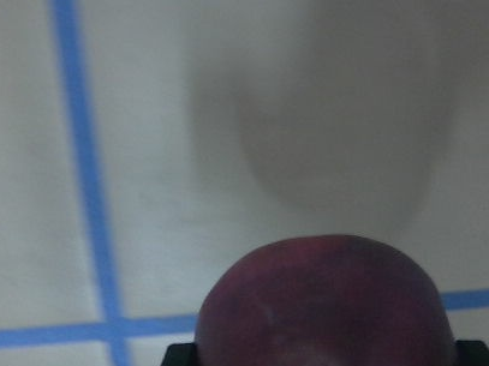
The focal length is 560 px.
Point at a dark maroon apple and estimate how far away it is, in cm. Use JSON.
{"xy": [323, 336], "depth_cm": 13.8}
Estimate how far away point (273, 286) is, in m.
0.15
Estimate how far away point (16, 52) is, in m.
0.21
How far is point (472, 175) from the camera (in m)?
0.24
